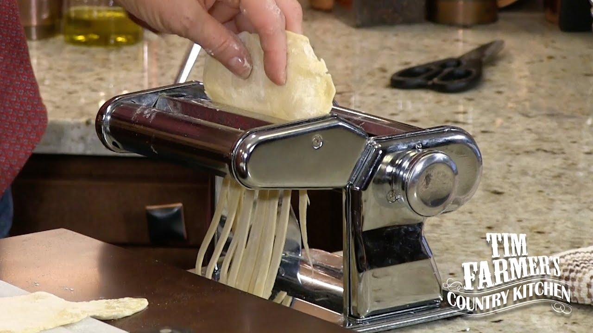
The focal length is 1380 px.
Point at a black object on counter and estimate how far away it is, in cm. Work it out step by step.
Location: (448, 71)
Opposite edges: (392, 86), (503, 45)
Span in the image = √((503 - 392)² + (86 - 45)²) = 118 px
True span ≈ 13.0 cm
Depth = focal length · true span / span in the image = 1380 · 13.0 / 118 = 152.0 cm
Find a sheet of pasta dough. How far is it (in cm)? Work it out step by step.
Location: (267, 94)
Opposite edges: (202, 80), (335, 87)
Span in the image = √((335 - 202)² + (87 - 80)²) = 133 px
True span ≈ 8.1 cm
Depth = focal length · true span / span in the image = 1380 · 8.1 / 133 = 84.0 cm
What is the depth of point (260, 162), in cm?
77.0
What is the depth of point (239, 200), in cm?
87.8
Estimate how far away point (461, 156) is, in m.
0.82
